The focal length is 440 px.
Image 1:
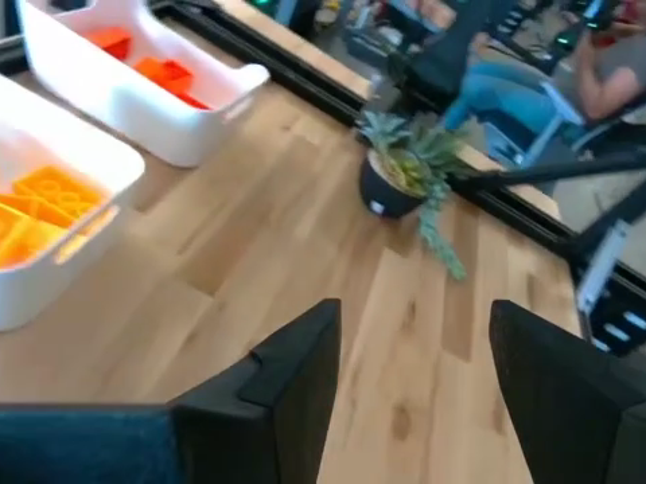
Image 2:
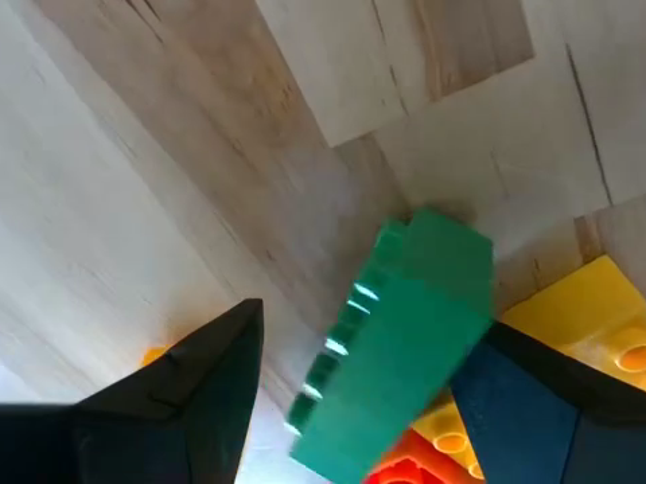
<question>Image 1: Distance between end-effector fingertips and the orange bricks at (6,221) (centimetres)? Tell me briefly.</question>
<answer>The straight-line distance between the gripper tips and the orange bricks at (6,221) is 31.6 cm.</answer>
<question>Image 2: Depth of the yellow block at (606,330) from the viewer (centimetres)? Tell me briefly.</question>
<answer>From the lens, the yellow block at (606,330) is about 9.7 cm away.</answer>
